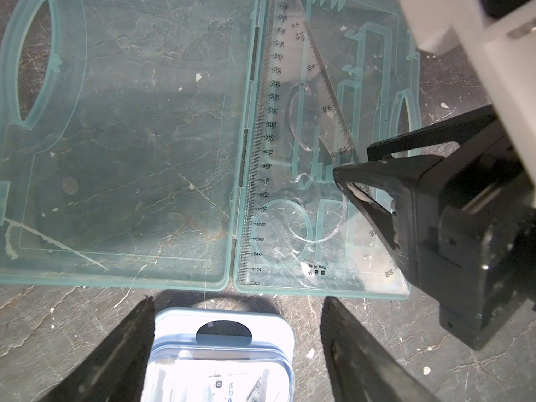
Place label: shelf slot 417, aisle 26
Input: how about the small blue-rimmed case at (223, 356), up or down from the tool axis in the gripper cam?
Output: down
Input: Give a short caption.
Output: Robot gripper over an open teal plastic case
Input: How far to the left or right of where the gripper is pointing is the small blue-rimmed case at (223, 356)?
Output: 1.0 cm left
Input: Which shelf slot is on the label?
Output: Slot 417
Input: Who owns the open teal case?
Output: The photo can't show who owns it.
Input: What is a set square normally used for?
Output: It is normally used for drawing straight lines and angles.
